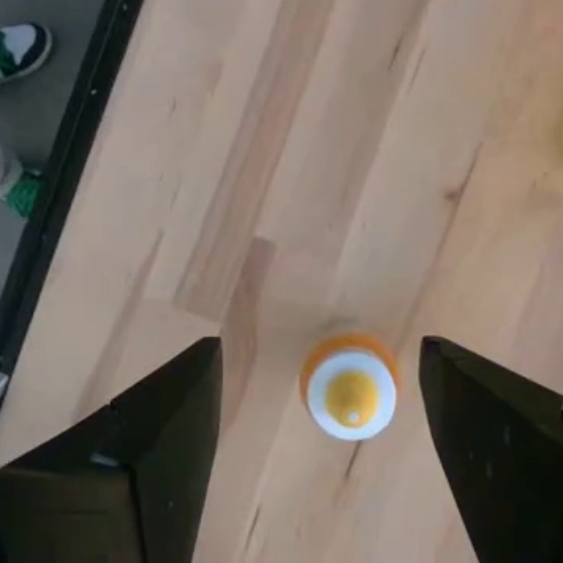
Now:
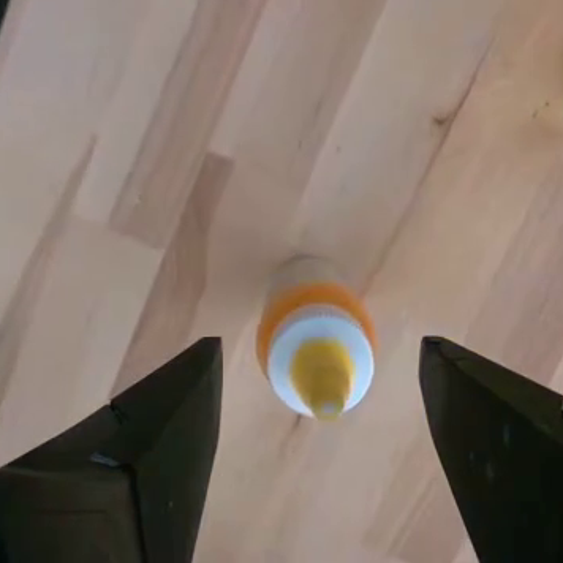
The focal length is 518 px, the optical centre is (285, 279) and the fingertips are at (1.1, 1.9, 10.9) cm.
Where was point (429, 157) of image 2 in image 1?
[444, 227]
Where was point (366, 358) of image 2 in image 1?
[389, 392]
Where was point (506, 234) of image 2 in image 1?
[524, 289]
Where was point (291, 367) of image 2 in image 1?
[326, 401]
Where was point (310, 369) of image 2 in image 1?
[339, 394]
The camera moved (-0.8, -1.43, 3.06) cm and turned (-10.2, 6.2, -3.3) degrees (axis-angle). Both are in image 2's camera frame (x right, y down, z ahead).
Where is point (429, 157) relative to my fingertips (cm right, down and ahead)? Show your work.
In image 1: (444, 227)
Lens distortion: small
With the camera's turn undone = (444, 227) rotated by (10.2, -6.2, 3.3) degrees = (394, 142)
Shift in x = 394 - 429 = -35 px
Pixels from centre = 394 - 285 = 109 px
Depth = (focal length * move right - pixels from centre * move ahead) / shift = (518 * (-0.8) - 109 * 3.06) / (-35) = (-414.4 - 333.54) / (-35) = -747.94 / (-35) = 21.4 cm
Right of the camera = (x - centre x) * depth / focal length = (429 - 285) * 21.4 / 518 = 5.9 cm
Down from the camera = (y - centre y) * depth / focal length = (157 - 279) * 21.4 / 518 = -5.0 cm
From the fingertips = (right, down, depth) - fingertips = (5.9, -5.0, 21.4) - (1.1, 1.9, 10.9) = (4.8, -6.9, 10.5) cm
Between the fingers? no
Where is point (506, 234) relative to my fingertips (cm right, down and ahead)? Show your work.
In image 1: (524, 289)
Lens distortion: small
With the camera's turn undone = (524, 289) rotated by (10.2, -6.2, 3.3) degrees = (463, 209)
Shift in x = 463 - 506 = -43 px
Pixels from centre = 463 - 285 = 178 px
Depth = (focal length * move right - pixels from centre * move ahead) / shift = (518 * (-0.8) - 178 * 3.06) / (-43) = (-414.4 - 544.68) / (-43) = -959.08 / (-43) = 22.3 cm
Right of the camera = (x - centre x) * depth / focal length = (506 - 285) * 22.3 / 518 = 9.5 cm
Down from the camera = (y - centre y) * depth / focal length = (234 - 279) * 22.3 / 518 = -1.9 cm
From the fingertips = (right, down, depth) - fingertips = (9.5, -1.9, 22.3) - (1.1, 1.9, 10.9) = (8.4, -3.8, 11.4) cm
Between the fingers? no
